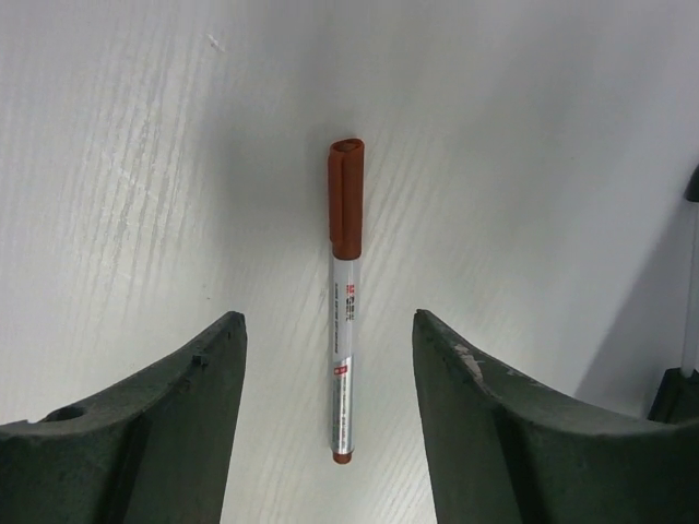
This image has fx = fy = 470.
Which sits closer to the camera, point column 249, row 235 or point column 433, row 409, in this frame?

Point column 433, row 409.

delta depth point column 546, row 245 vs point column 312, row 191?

2.7 cm.

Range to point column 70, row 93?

14.4 cm.

